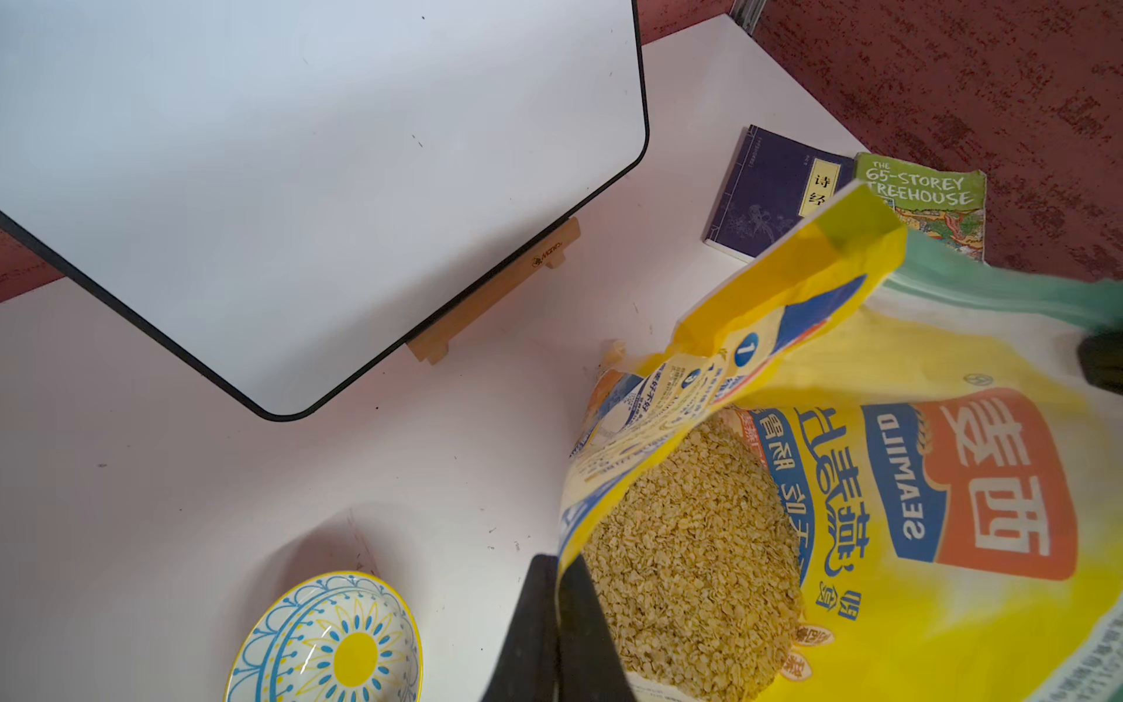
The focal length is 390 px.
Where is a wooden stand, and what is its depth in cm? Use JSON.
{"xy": [547, 254], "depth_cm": 37.2}
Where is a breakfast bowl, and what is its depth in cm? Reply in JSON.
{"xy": [333, 647], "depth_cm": 29.5}
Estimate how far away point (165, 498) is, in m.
0.33
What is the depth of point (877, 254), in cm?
10.8
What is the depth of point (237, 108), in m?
0.21
